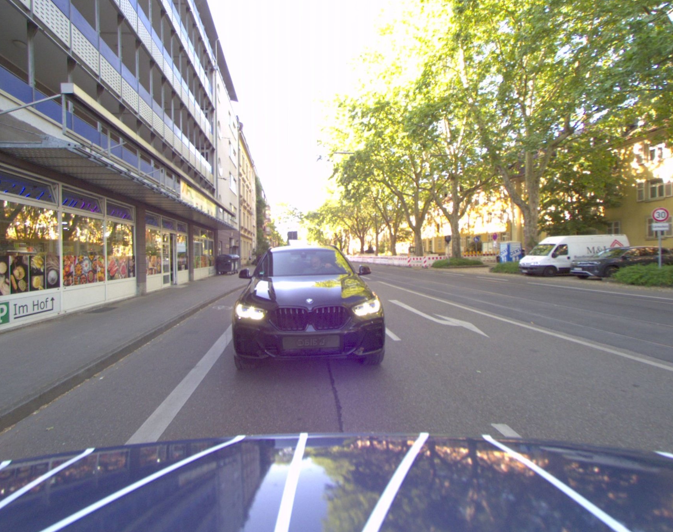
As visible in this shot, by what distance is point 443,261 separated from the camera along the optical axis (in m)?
35.5

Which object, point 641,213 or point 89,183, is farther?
point 641,213

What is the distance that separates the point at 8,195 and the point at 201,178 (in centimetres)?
1381

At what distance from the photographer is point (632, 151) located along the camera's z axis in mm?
31104

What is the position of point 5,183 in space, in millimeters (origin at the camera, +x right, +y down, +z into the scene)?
(-6322, -1569, 6161)

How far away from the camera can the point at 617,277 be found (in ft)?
56.9

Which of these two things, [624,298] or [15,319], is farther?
[624,298]

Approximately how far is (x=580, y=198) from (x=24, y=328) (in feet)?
123

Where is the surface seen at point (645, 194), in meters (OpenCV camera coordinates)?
(23.90, -5.65, 30.15)

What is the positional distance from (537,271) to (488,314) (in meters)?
14.4

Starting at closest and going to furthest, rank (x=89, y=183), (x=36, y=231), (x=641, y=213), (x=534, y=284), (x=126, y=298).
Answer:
(x=89, y=183) → (x=126, y=298) → (x=534, y=284) → (x=36, y=231) → (x=641, y=213)

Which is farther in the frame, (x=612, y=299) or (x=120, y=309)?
(x=612, y=299)

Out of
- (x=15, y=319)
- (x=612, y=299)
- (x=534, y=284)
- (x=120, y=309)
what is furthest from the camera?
(x=534, y=284)

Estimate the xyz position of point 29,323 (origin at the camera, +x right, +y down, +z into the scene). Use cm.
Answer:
(-604, 113, 646)

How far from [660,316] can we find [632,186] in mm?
28529

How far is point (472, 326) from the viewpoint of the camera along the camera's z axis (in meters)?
8.05

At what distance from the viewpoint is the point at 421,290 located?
49.4 ft

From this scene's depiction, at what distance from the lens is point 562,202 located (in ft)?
107

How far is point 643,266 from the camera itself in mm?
18666

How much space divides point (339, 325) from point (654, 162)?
1408 inches

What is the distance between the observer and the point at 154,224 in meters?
13.4

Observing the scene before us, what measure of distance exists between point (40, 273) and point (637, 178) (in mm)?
39031

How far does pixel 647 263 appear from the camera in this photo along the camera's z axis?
61.0 ft
